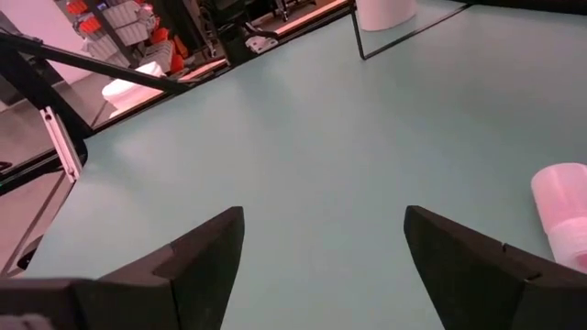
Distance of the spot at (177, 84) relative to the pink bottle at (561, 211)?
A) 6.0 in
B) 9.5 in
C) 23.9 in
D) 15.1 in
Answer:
C
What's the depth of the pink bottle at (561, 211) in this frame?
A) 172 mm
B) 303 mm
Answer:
A
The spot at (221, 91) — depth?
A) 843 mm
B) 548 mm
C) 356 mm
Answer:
B
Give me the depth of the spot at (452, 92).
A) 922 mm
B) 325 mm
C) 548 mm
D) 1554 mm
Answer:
B
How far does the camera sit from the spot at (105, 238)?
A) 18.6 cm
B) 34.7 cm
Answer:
B
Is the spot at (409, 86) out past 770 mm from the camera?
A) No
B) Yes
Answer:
A
